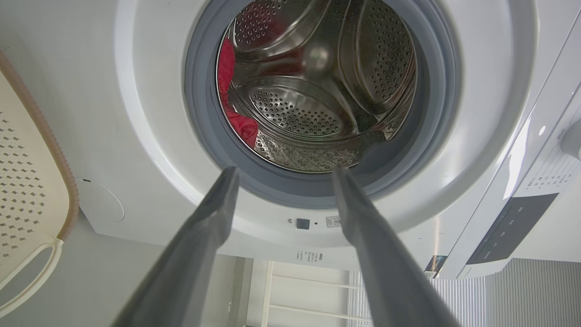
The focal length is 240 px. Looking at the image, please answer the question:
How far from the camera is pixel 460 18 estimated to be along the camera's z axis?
24.2 centimetres

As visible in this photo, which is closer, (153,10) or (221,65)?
(153,10)

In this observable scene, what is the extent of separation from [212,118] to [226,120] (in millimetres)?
67

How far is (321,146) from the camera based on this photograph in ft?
2.557

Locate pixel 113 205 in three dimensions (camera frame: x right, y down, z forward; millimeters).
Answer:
(-338, 80, 450)

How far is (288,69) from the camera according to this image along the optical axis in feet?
2.290

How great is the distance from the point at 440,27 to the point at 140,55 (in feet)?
1.191

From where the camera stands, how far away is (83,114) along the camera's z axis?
0.350 metres

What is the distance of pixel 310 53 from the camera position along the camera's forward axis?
65.7 cm

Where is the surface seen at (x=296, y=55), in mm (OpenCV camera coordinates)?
(16, -304, 672)

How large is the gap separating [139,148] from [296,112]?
49.1cm

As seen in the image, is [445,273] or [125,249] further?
[125,249]

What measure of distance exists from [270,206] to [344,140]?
1.445ft

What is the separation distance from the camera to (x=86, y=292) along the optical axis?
0.529m

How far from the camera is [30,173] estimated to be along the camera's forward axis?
32.5 cm

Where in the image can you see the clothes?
[224, 78]

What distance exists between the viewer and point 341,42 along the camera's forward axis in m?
0.622

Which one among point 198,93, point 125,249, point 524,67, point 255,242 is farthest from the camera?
point 125,249
